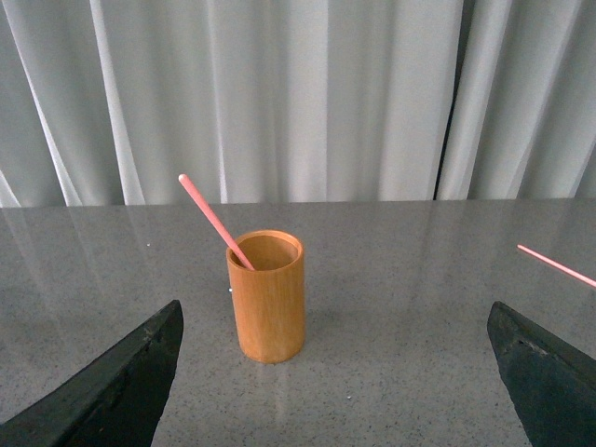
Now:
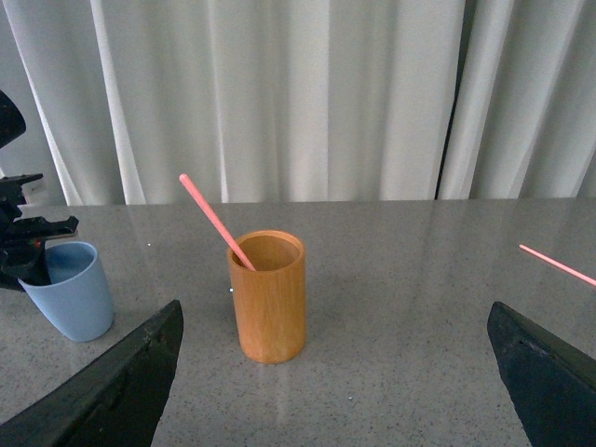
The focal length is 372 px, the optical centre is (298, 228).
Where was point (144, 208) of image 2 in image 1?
[144, 208]
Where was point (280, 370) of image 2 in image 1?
[279, 369]
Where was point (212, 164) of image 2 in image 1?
[211, 164]
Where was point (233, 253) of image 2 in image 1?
[232, 253]
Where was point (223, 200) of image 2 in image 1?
[223, 201]
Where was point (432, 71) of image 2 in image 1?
[430, 71]
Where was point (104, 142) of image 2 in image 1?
[103, 143]
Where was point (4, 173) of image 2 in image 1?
[3, 175]
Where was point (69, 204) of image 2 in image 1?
[68, 205]
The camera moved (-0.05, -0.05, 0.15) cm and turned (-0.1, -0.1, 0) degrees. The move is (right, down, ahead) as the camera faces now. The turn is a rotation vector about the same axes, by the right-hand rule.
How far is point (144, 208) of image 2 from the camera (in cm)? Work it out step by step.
Same point in image 1: (144, 208)
Lens distortion: small
Corrected for the turn = (144, 208) rotated by (0.1, 0.1, 0) degrees = (145, 207)
Shift in x = 145 - 144 = 1 px, too small to triangulate
Estimated depth ≈ 73.8 cm
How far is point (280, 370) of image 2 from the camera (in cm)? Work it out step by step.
Same point in image 1: (279, 369)
Lens distortion: small
Corrected for the turn = (279, 369) rotated by (0.1, 0.1, 0) degrees = (280, 368)
Shift in y = 368 - 370 = -2 px, too small to triangulate
Estimated depth ≈ 40.3 cm
